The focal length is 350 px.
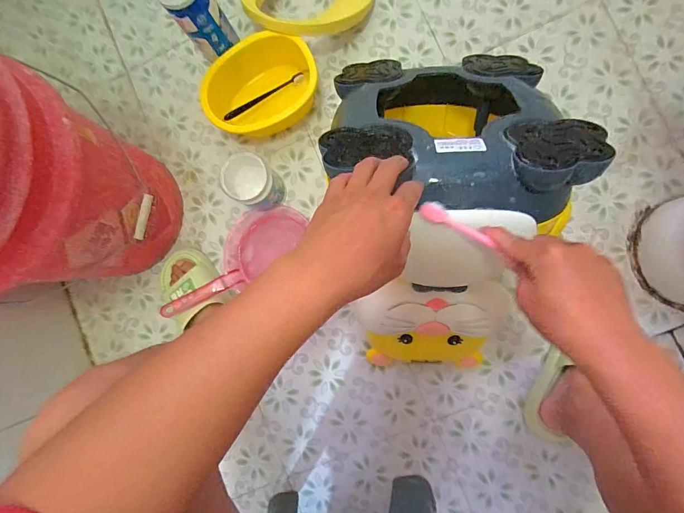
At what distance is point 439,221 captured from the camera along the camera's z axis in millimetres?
350

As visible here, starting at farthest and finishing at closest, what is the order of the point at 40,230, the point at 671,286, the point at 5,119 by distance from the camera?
the point at 671,286 → the point at 40,230 → the point at 5,119

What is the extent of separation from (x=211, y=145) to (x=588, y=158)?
2.123ft

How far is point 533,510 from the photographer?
63.8 centimetres

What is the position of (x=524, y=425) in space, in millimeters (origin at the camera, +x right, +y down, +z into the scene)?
(332, 308, 643)

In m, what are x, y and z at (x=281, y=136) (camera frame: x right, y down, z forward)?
(-0.122, -0.241, 0.713)

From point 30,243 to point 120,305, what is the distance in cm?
33.3

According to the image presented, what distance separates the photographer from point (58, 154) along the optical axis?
16.35 inches

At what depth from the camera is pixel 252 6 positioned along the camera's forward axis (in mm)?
644

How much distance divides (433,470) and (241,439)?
1.215 ft

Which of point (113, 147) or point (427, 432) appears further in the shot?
point (427, 432)

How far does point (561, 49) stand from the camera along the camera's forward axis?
664 millimetres

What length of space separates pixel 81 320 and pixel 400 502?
0.724 meters

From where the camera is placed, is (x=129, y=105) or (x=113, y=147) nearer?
(x=113, y=147)

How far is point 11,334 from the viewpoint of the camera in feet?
2.001

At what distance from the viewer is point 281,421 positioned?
2.230ft

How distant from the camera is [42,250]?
439 millimetres

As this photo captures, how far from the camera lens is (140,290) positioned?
721 mm

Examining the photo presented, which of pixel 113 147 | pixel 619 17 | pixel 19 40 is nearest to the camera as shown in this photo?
pixel 113 147

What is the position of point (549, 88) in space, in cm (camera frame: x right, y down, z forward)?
(38.8, -31.3, 66.0)

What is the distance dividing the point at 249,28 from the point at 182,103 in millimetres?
209

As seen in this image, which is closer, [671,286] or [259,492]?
[671,286]

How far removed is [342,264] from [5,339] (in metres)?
0.697
